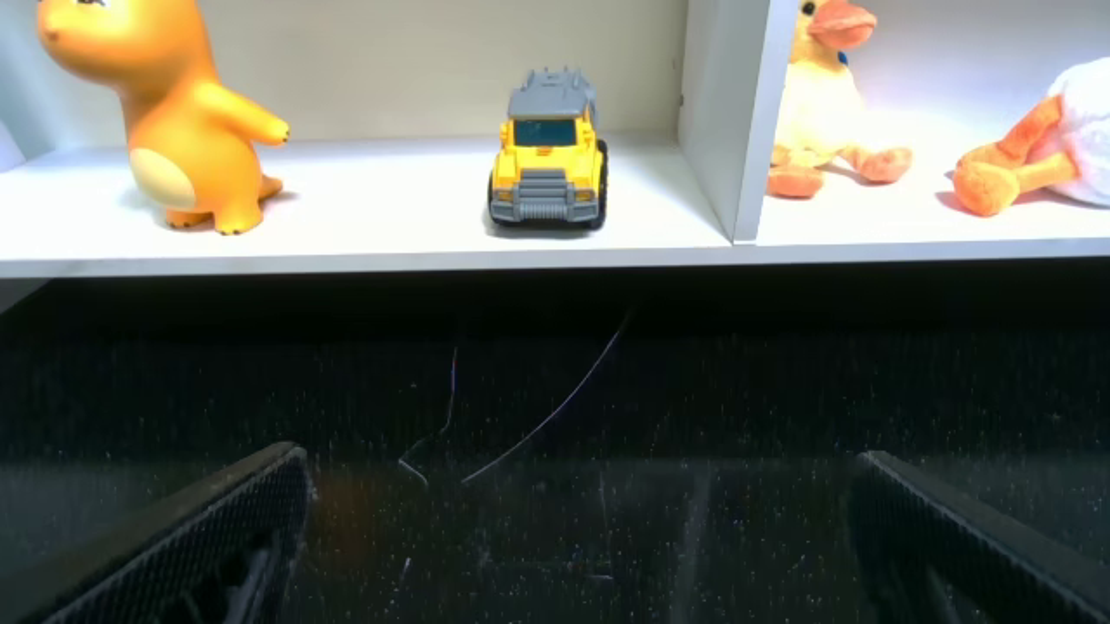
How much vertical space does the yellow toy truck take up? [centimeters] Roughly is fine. 7 centimetres
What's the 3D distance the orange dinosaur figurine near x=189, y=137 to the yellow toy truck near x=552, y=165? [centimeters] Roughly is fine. 19 centimetres
